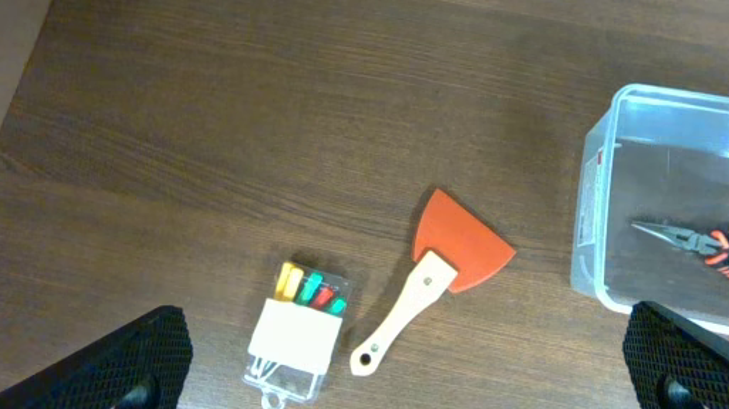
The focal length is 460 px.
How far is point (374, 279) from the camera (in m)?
0.44
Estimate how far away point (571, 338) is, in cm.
42.7
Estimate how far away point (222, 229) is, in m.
0.46
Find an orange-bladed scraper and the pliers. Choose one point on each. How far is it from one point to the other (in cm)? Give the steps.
Orange-bladed scraper: pixel (461, 252), depth ≈ 43.9 cm
Pliers: pixel (714, 244), depth ≈ 43.9 cm
Difference across the image ≈ 24.3 cm
Depth difference = 43.9 - 43.9 = 0.0 cm
Straight-line distance = sqrt(difference across the image^2 + depth difference^2) = sqrt(24.3^2 + 0.0^2) = 24.3 cm
